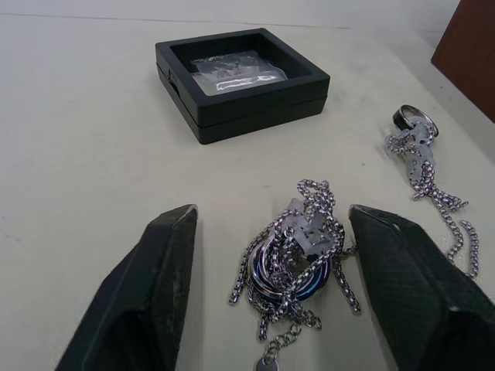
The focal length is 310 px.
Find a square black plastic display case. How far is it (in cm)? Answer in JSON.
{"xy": [222, 116], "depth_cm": 13.0}
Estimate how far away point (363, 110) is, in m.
0.161
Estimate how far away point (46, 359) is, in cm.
7.5
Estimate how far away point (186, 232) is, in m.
0.081
